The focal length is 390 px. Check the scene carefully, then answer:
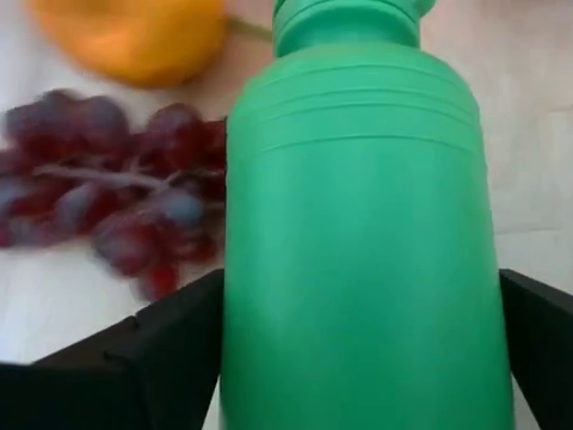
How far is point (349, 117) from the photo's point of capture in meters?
0.077

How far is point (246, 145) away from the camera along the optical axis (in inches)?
3.52

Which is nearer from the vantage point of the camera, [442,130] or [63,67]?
[442,130]

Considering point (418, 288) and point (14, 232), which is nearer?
point (418, 288)

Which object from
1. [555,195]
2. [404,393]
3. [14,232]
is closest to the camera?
[404,393]

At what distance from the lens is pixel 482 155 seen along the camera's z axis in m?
0.087

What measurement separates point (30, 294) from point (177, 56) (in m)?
0.110

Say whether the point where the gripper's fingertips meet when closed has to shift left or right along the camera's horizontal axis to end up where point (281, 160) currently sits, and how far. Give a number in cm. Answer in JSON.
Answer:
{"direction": "left", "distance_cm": 2.2}

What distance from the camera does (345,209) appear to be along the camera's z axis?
7.4 centimetres

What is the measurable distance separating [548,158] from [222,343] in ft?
0.383

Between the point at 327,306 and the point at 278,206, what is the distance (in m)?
0.022

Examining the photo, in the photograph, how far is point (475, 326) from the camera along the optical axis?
2.87 inches

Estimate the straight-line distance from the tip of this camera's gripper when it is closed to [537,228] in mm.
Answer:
63

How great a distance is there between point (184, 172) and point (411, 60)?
0.098 meters

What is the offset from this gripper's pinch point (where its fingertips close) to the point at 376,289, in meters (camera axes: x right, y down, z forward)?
(-0.004, -0.005, -0.037)

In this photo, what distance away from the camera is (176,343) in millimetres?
74

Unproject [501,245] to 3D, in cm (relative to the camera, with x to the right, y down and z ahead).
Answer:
(7.0, 1.0, 12.0)

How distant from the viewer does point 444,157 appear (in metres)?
0.078

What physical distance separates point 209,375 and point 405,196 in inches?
2.32

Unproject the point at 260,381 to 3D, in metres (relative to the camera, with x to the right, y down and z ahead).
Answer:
(-0.005, 0.032, 0.075)

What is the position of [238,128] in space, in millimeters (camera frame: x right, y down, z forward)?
(-11, -20, 93)

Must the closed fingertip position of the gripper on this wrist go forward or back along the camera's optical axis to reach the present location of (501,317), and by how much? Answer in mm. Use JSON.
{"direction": "back", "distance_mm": 28}

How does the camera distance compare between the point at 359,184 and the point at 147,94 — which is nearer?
the point at 359,184

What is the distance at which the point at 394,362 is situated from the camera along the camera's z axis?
0.223 ft

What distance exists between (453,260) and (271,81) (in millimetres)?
55

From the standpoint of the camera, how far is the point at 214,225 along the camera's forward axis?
14.7 cm

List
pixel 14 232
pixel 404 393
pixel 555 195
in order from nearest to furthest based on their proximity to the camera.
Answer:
pixel 404 393 < pixel 555 195 < pixel 14 232
